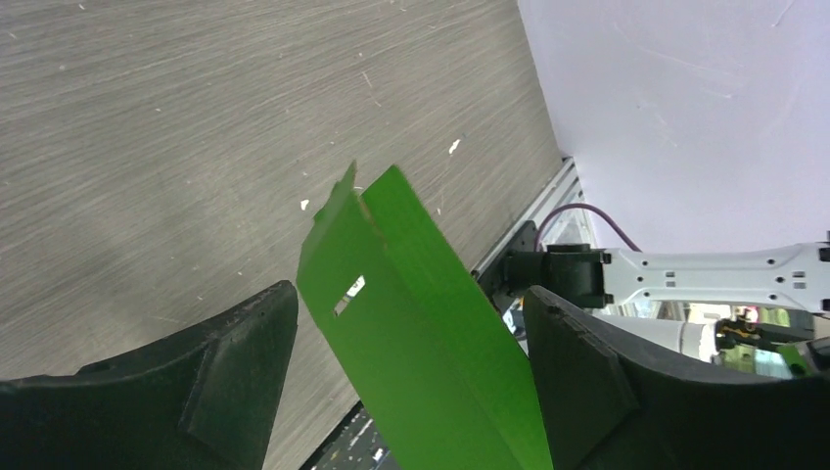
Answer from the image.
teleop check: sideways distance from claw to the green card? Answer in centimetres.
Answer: 0.6 cm right.
